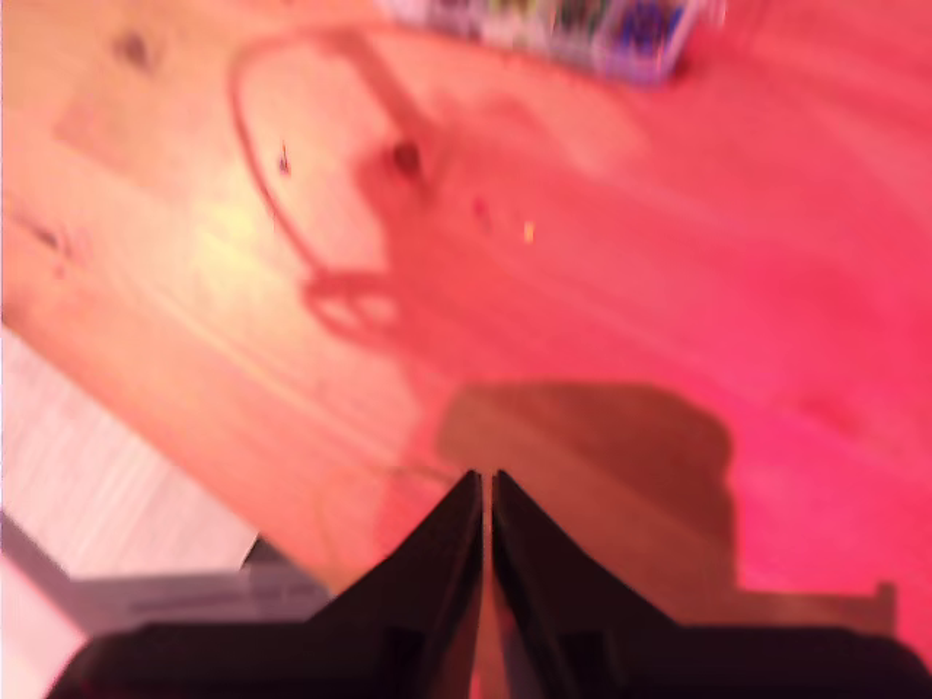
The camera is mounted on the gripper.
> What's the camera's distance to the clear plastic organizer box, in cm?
23 cm
